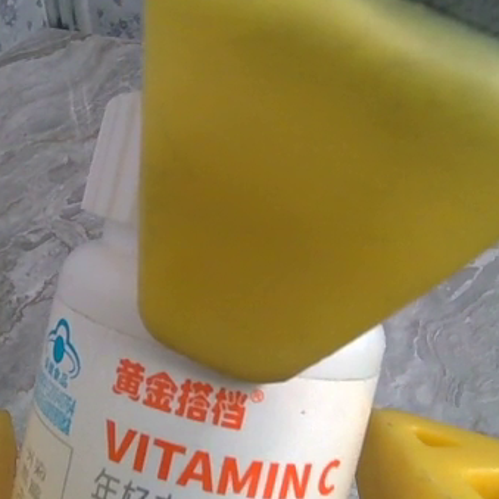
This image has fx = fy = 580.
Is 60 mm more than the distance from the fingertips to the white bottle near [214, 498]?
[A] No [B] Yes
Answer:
B
